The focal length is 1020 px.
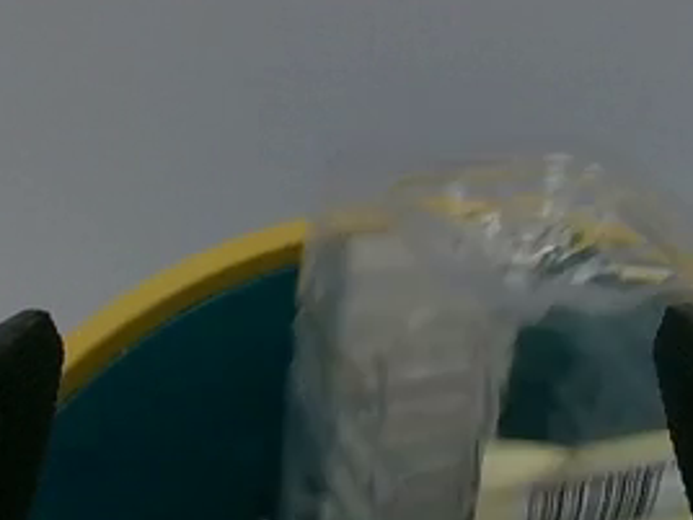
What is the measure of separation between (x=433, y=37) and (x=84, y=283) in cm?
19.2

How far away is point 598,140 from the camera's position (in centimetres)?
36.4

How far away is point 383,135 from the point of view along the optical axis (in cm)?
36.7

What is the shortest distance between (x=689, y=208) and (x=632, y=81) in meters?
0.062

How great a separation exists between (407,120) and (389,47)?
3.1 cm

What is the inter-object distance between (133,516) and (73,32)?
0.163 metres

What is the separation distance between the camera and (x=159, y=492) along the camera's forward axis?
0.293 meters

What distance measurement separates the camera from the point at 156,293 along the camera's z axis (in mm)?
270

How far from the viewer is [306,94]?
14.03 inches

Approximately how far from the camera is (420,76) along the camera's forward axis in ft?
1.144

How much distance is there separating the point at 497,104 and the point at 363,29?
0.056 m

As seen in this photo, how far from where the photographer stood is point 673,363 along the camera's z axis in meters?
0.141

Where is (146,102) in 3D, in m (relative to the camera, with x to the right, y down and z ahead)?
(-0.072, -0.057, 0.363)

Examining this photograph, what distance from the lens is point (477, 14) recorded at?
33.0 cm

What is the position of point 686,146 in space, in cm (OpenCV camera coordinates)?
(12.2, -4.1, 36.0)

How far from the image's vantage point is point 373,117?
36.2 cm

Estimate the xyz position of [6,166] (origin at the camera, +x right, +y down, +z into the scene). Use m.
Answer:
(-0.130, -0.036, 0.390)

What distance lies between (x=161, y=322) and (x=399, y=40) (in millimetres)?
131
